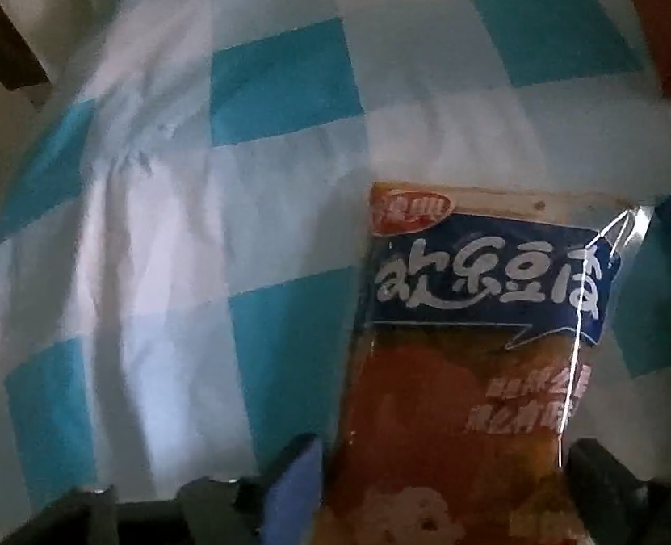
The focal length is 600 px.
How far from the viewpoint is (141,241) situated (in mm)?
198

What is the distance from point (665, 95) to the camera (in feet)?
0.62

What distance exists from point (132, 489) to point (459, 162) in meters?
0.15

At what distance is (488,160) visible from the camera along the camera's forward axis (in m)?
0.19

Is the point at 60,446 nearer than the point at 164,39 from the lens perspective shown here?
Yes

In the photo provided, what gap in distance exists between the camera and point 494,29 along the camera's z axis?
0.22 metres

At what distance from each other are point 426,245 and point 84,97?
17.4cm

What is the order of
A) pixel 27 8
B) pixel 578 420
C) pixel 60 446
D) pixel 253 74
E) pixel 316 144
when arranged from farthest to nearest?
pixel 27 8 > pixel 253 74 > pixel 316 144 > pixel 60 446 > pixel 578 420

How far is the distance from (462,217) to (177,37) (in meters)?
0.16

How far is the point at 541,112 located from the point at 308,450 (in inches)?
5.60

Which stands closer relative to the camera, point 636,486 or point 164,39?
point 636,486

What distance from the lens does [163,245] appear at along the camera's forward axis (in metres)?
0.20

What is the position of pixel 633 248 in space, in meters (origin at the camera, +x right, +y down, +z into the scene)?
(0.086, -0.008, 0.161)

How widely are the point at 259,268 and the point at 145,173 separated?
60mm

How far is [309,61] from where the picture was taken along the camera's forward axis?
0.741 ft

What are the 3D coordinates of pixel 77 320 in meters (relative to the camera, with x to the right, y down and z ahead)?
(-0.089, 0.015, 0.193)

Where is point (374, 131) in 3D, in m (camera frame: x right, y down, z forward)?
(0.013, -0.049, 0.206)

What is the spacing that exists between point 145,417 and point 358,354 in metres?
0.07

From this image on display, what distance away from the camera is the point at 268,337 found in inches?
7.09

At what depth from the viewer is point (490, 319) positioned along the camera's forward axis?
147 mm

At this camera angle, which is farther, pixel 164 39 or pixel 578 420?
pixel 164 39

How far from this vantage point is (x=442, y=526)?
0.13 metres

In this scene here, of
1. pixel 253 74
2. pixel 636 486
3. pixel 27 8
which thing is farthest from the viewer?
pixel 27 8
